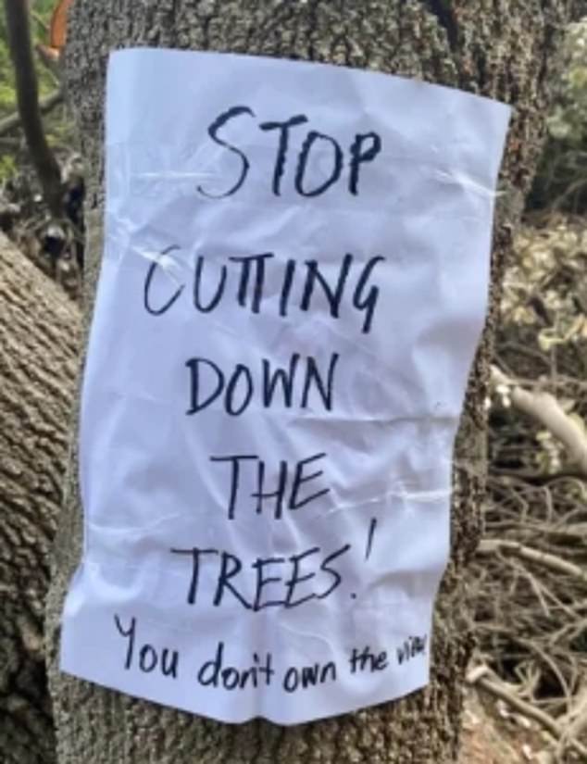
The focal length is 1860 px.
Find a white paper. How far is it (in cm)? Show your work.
Location: (293, 429)
Edges: (237, 720), (311, 68)
Span in pixels = sqrt((311 - 237)^2 + (720 - 68)^2) = 656 px
True span: about 29.2 cm
Depth = focal length * true span / span in pixels = 1860 * 29.2 / 656 = 82.8 cm
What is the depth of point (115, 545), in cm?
85.3
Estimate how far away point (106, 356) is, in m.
0.836
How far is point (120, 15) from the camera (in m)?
0.848
